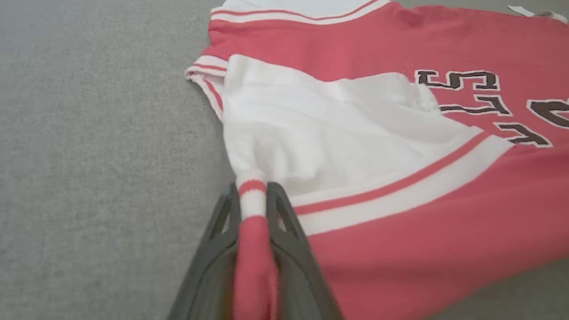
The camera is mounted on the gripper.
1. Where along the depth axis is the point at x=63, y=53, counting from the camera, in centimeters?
20 centimeters
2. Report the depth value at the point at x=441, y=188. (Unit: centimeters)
15 centimeters
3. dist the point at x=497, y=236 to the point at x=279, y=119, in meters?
0.11 meters
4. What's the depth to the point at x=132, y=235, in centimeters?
13 centimeters
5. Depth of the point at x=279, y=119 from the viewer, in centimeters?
16 centimeters
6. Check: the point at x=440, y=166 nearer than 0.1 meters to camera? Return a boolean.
false
